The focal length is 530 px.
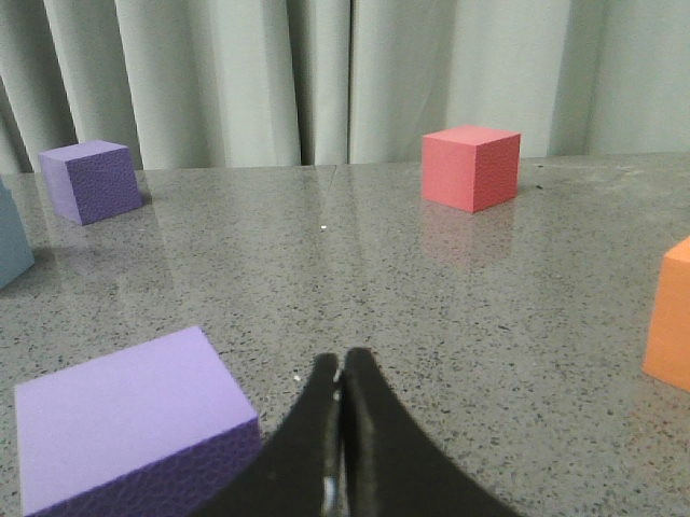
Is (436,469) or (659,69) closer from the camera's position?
(436,469)

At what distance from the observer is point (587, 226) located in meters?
0.420

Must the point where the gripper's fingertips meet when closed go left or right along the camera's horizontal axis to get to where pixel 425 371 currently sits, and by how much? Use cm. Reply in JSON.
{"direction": "right", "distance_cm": 3.9}

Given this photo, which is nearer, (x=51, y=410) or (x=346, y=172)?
(x=51, y=410)

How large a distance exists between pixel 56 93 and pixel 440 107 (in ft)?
1.547

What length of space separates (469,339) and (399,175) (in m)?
0.316

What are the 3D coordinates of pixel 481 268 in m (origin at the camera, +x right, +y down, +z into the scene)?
(0.096, 0.016, 0.363)

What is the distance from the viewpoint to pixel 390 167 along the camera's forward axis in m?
0.605

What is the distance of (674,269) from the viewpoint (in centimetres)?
22.9

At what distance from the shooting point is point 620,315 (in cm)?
30.2

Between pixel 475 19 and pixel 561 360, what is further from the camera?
pixel 475 19

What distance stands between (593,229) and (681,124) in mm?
297

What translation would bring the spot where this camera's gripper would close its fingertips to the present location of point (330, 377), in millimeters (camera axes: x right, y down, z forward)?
(-5, -7, -18)

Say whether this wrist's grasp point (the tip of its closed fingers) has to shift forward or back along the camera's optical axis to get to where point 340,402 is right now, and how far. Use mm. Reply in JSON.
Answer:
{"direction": "back", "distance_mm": 25}

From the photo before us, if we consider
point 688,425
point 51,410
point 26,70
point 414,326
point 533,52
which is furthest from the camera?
point 26,70

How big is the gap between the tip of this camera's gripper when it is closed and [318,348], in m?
0.173

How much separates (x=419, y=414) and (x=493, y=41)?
481mm

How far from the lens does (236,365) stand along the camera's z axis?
0.909 ft

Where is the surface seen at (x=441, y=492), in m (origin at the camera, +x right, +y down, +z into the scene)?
(0.012, 0.030, 0.065)

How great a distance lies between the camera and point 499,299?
1.064 ft

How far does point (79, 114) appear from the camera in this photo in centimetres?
64.1

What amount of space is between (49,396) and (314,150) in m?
0.512

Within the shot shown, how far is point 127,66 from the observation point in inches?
24.07

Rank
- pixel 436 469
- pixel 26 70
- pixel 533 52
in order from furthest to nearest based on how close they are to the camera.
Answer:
pixel 26 70 > pixel 533 52 > pixel 436 469

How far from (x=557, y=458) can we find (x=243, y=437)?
13.1cm

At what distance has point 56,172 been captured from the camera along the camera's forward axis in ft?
1.568

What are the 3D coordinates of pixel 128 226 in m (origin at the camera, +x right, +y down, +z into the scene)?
(-0.189, -0.017, 0.474)
